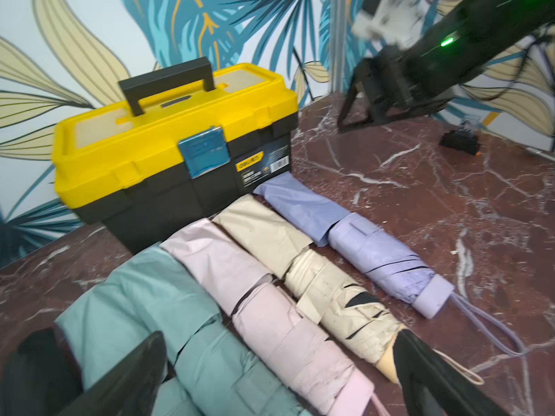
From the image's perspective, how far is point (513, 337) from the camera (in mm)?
260

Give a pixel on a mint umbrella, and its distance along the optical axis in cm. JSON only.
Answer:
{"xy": [221, 367], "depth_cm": 23.7}

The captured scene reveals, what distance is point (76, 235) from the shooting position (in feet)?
1.475

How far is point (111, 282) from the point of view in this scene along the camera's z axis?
333 millimetres

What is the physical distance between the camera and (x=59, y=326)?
12.94 inches

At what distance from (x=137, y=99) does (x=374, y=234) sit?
375 mm

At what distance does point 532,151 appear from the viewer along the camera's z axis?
0.462m

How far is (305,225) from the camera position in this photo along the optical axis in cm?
37.6

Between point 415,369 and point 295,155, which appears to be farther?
point 295,155

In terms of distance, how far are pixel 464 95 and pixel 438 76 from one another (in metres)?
0.460

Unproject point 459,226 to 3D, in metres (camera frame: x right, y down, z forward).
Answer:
(0.288, 0.028, 0.366)

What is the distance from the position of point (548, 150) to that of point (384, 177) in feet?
1.258

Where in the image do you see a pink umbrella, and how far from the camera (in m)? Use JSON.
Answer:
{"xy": [294, 346], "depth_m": 0.245}

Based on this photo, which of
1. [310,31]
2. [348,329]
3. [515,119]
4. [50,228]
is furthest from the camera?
[310,31]

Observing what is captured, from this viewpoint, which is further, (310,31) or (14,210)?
(310,31)

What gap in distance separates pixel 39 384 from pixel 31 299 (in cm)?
18.7

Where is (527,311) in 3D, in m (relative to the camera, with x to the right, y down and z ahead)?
(0.301, 0.117, 0.277)

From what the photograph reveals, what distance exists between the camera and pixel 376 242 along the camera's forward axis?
0.322 m

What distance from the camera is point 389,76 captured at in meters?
0.246
